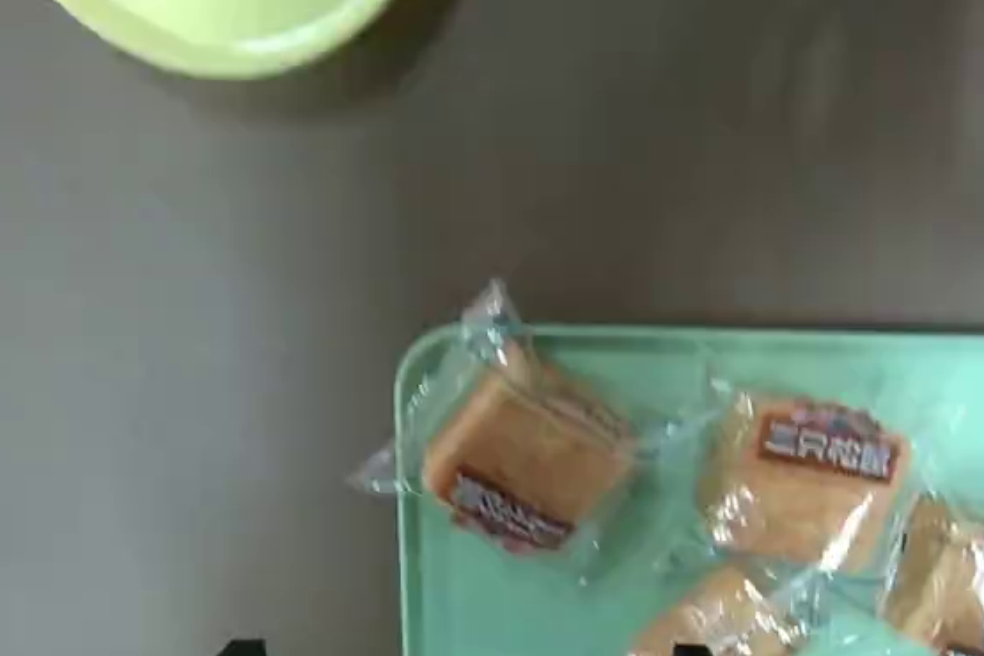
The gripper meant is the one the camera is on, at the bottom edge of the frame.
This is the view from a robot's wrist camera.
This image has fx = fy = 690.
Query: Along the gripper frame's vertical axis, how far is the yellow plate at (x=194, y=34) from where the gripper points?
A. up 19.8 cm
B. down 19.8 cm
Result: A.
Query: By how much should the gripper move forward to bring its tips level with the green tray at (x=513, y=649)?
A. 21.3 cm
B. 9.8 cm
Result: A.
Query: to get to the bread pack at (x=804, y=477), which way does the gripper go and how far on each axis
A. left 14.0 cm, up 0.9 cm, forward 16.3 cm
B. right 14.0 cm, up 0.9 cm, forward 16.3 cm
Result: B.
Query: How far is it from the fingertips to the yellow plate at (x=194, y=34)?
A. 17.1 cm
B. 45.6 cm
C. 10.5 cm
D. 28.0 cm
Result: D.
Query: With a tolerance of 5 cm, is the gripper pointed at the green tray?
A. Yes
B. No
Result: B.
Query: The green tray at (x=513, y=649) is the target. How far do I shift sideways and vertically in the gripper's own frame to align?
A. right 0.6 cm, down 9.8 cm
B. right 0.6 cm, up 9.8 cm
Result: A.
